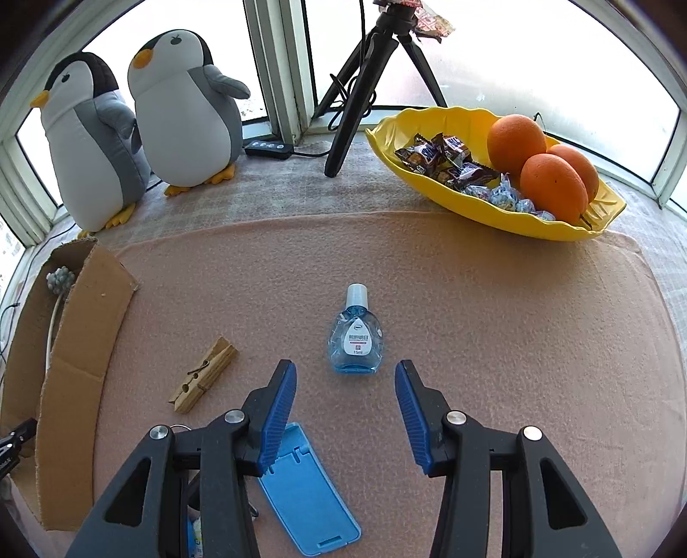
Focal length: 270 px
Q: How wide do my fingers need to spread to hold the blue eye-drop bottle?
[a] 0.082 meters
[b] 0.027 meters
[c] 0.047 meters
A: [b]
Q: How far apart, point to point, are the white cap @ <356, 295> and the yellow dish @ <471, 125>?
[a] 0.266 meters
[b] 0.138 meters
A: [a]
